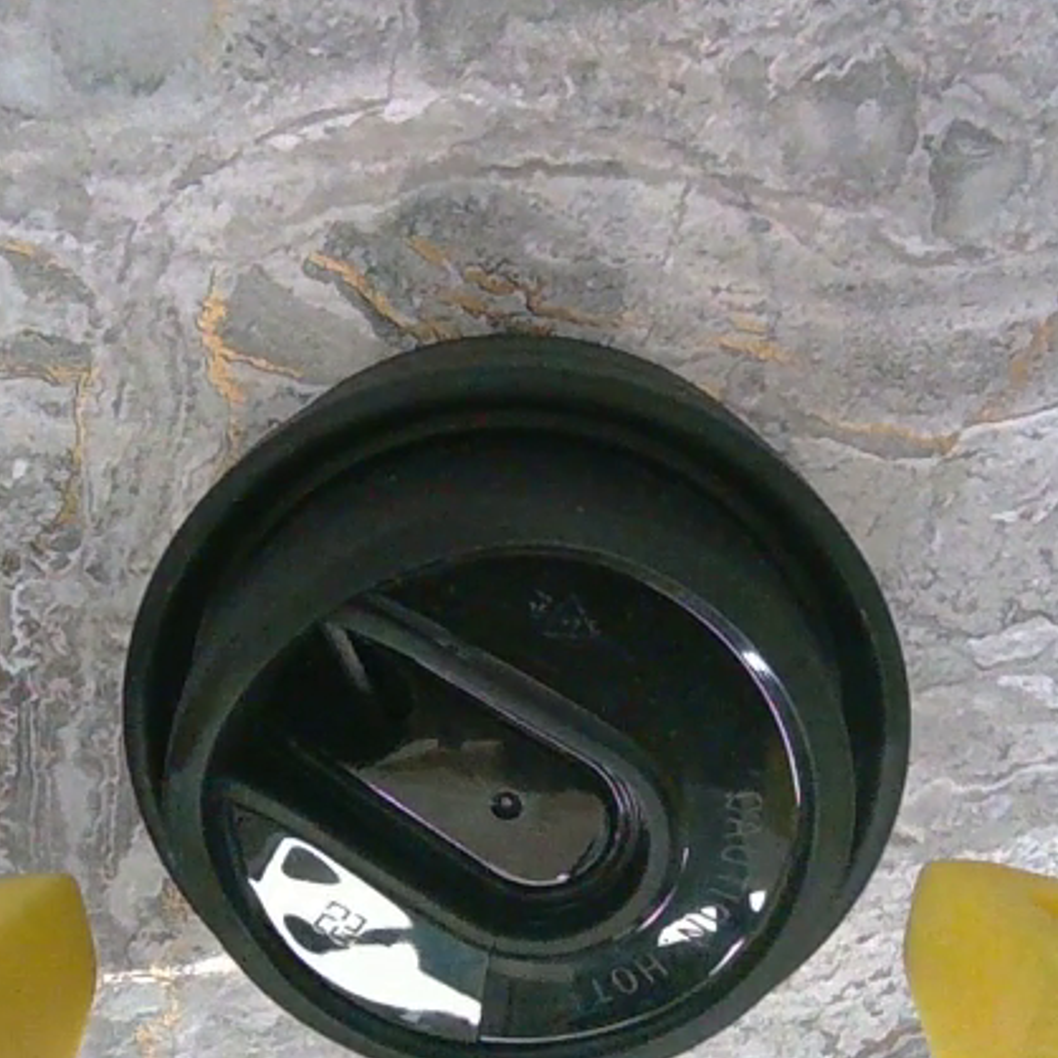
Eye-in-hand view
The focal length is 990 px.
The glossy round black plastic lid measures 0.081 meters across.
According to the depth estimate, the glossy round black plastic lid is 0.105 meters from the camera.
